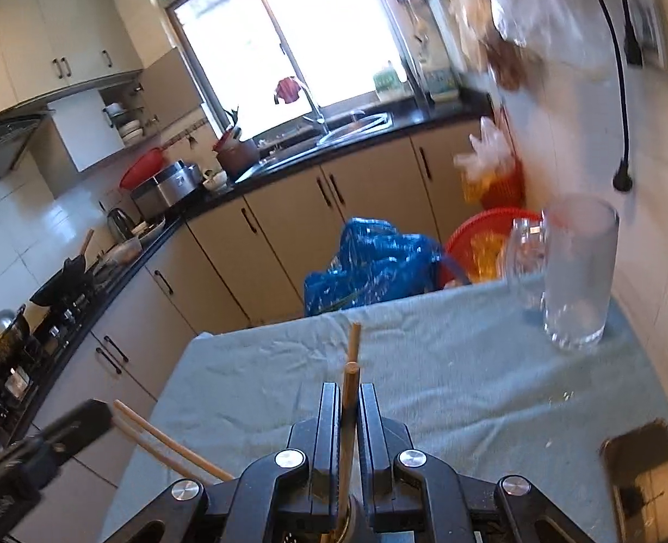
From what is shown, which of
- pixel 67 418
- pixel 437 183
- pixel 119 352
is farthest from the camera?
pixel 437 183

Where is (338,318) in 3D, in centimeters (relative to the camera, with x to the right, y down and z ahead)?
(0.7, 6.9, 49.6)

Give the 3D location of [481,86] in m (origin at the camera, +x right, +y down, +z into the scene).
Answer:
(0.552, -0.725, 1.049)

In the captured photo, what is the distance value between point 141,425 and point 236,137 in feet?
5.472

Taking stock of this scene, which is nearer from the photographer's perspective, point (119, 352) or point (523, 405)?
point (523, 405)

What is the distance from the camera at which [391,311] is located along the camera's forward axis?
0.465 m

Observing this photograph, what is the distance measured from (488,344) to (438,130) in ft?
3.334

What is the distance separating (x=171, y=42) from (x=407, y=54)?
1.339 meters

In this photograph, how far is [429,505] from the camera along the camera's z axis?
2.25 inches

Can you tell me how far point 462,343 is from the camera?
0.370m

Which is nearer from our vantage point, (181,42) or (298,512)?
(298,512)

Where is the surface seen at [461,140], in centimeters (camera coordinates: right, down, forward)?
(47.4, -50.7, 113.3)

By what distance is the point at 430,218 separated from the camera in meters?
1.333

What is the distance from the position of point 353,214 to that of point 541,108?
88.3cm

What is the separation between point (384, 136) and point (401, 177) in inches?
7.03

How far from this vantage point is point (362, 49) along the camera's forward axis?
4.925 feet

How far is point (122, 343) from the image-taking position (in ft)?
3.335

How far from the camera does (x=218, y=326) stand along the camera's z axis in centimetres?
157.3

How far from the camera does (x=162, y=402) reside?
481mm

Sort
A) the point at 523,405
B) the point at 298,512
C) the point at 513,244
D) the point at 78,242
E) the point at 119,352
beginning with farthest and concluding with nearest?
1. the point at 78,242
2. the point at 119,352
3. the point at 513,244
4. the point at 523,405
5. the point at 298,512

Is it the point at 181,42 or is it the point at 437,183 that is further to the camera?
the point at 181,42

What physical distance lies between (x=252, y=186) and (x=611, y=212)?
1325mm

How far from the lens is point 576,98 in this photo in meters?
0.438
